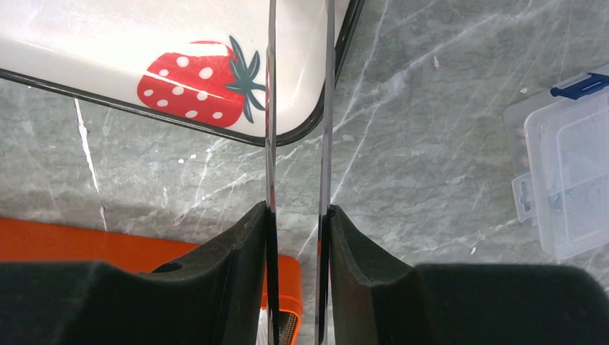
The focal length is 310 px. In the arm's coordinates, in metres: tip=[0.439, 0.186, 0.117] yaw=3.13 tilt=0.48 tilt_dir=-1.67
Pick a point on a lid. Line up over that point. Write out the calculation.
Lid: pixel (567, 126)
Where the gripper would land: (297, 143)
Offset right in the picture ≈ 0.182 m
Offset up in the picture ≈ 0.022 m
Picture right, in the arm's axes = (cos(yaw), sin(yaw)) = (cos(3.13), sin(3.13)) = (-1.000, 0.012)
Picture up, in the arm's axes = (-sin(yaw), cos(yaw)) = (-0.012, -1.000)
Move = offset right × picture right + offset up × picture up = 0.182 × (-1.000, 0.012) + 0.022 × (-0.012, -1.000) = (-0.182, -0.020) m
Target = tip + move = (0.439, 0.186) + (-0.182, -0.020) = (0.257, 0.166) m
Length of the move = √((-0.182)² + (-0.020)²) = 0.183 m
Already lined up (within 0.02 m)? 0.183 ≥ 0.02, so no
